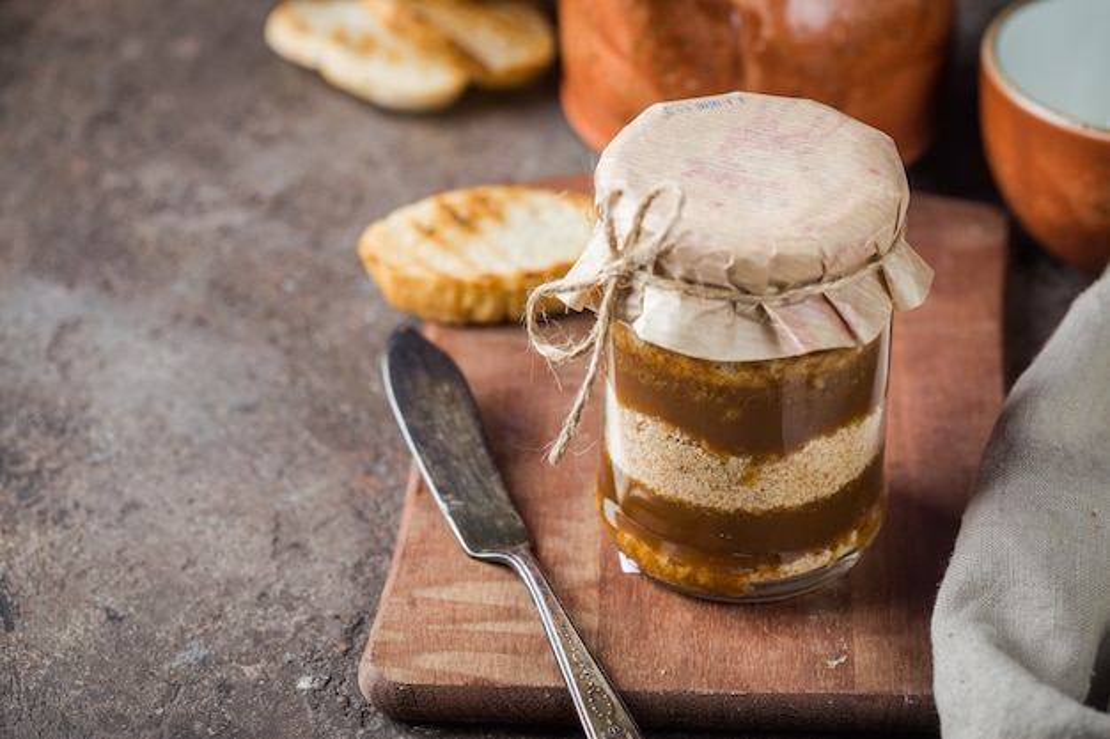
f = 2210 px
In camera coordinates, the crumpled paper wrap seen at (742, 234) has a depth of 0.459 m.
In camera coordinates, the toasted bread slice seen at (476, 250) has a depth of 0.618 m.
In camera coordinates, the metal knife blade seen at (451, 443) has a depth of 0.556 m.
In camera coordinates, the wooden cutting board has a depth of 0.513 m.
